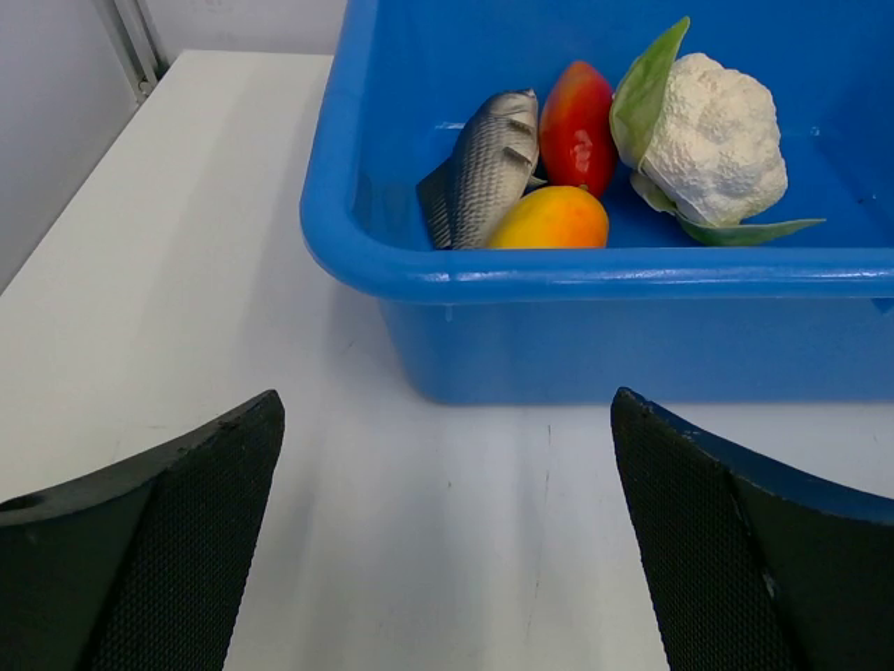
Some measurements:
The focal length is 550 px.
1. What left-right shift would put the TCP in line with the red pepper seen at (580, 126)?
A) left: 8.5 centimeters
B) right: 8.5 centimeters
B) right: 8.5 centimeters
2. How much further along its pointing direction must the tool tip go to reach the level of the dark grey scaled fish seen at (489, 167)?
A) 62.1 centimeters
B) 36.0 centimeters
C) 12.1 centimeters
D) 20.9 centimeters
D) 20.9 centimeters
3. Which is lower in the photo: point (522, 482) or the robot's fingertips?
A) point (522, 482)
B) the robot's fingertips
A) point (522, 482)
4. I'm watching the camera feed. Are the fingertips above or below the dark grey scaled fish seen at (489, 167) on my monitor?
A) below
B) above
A) below
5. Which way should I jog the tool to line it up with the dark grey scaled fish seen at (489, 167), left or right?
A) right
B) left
A) right
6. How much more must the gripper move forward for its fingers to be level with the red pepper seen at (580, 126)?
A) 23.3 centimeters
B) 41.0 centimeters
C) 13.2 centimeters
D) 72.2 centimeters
A) 23.3 centimeters
